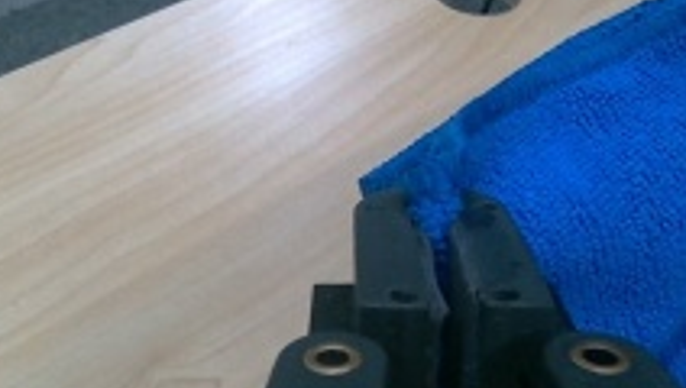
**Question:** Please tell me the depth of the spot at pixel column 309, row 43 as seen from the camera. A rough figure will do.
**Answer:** 34 cm.

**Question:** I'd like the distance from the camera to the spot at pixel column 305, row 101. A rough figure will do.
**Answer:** 32 cm.

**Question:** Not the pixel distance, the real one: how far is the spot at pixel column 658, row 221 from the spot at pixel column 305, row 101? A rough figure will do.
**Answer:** 21 cm.

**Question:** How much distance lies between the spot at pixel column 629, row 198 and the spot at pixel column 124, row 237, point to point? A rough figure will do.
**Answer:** 20 cm.

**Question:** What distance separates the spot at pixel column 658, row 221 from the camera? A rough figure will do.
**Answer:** 12 cm.

